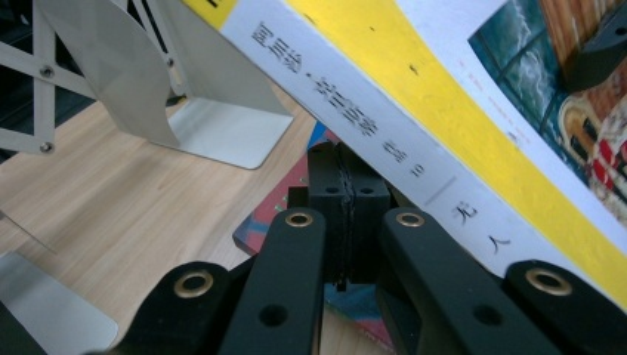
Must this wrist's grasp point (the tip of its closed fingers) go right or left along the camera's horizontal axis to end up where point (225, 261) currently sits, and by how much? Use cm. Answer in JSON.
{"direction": "left", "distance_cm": 7.5}

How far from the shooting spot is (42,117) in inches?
10.02

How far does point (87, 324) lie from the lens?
8.35 inches

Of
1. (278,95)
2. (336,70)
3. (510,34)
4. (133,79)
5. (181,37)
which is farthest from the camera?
(278,95)

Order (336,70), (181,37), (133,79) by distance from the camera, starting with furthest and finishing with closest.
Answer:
(181,37), (133,79), (336,70)

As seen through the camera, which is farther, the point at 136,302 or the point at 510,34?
the point at 136,302

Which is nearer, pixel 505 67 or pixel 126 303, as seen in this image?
pixel 505 67

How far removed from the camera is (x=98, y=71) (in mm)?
259

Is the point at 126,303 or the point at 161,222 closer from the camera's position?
the point at 126,303

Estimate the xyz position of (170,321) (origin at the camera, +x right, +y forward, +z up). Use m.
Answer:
(-0.023, 0.051, -0.023)

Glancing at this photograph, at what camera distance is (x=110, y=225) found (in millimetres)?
267

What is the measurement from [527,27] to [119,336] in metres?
0.271

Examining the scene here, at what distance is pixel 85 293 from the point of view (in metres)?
0.227

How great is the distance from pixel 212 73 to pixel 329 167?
0.294m

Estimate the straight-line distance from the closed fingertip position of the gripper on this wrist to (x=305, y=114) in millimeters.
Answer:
252

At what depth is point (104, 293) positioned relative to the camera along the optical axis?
226 millimetres

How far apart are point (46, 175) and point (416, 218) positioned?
1.220ft

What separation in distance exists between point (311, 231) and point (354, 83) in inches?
1.71

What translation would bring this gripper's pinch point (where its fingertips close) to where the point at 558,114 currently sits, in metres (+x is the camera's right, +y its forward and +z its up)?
(0.083, 0.010, 0.026)

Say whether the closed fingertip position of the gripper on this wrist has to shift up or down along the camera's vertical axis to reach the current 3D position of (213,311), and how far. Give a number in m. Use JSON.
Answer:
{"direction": "down", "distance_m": 0.020}

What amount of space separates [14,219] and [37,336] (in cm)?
12.6

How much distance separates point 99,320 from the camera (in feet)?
0.701

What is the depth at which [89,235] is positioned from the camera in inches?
10.27

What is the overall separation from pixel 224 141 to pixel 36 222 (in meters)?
0.174

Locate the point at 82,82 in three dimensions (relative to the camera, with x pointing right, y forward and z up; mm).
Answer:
(-198, 272, 82)

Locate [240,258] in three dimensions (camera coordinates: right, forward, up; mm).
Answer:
(-55, 240, -60)

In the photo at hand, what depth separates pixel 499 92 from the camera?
115 mm
